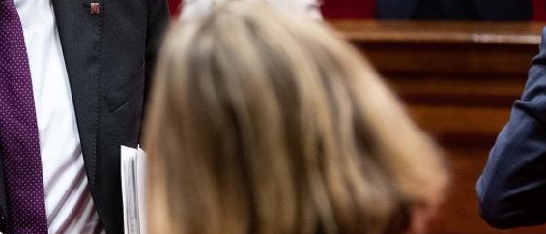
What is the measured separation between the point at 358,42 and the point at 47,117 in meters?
1.98

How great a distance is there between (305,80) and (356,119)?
0.19 ft

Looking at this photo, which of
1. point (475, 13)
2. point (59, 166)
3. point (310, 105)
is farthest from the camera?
point (475, 13)

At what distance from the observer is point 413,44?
406cm

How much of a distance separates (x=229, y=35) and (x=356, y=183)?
0.16 metres

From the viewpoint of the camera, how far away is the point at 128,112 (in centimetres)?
221

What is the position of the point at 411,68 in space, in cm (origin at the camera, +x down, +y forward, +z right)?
(-13, 409, 38)

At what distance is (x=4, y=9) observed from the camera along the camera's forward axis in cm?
221

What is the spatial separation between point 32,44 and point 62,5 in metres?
0.07

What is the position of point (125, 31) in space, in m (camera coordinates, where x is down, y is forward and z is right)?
(-0.13, 2.25, -0.23)

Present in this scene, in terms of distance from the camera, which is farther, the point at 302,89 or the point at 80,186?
the point at 80,186

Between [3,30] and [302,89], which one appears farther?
[3,30]

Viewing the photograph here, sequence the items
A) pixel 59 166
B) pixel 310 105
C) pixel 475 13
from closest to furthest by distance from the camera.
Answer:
pixel 310 105
pixel 59 166
pixel 475 13

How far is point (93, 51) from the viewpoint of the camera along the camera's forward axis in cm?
221

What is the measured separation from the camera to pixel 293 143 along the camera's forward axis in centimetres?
122

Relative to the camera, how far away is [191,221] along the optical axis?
48.8 inches

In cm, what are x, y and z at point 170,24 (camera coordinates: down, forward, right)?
(-14, 230, -16)

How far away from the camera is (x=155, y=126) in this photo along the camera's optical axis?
1264 millimetres

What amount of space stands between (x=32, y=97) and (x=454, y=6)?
253cm

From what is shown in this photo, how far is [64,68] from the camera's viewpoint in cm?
222

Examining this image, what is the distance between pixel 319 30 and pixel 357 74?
0.05 metres

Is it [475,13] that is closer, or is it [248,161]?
[248,161]

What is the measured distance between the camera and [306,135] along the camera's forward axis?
1221 millimetres
